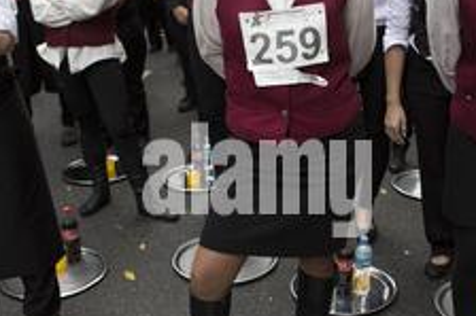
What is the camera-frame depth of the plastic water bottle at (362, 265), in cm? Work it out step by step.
Edge pixels: (364, 234), (362, 296)
True span across the view ≈ 30.7 cm
Apparent span = √((364 - 362)² + (296 - 234)²) = 62 px
Focal length ≈ 670 px
Depth = focal length · true span / apparent span = 670 · 30.7 / 62 = 331.8 cm
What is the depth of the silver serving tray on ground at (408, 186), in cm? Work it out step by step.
Edge pixels: (416, 168), (416, 201)
True span across the view ≈ 22.0 cm
Apparent span = 201 - 168 = 33 px
Depth = focal length · true span / apparent span = 670 · 22.0 / 33 = 446.7 cm
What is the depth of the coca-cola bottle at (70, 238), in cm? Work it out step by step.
Edge pixels: (67, 205), (74, 263)
True span across the view ≈ 31.2 cm
Apparent span = √((74 - 67)² + (263 - 205)²) = 58 px
Depth = focal length · true span / apparent span = 670 · 31.2 / 58 = 360.4 cm
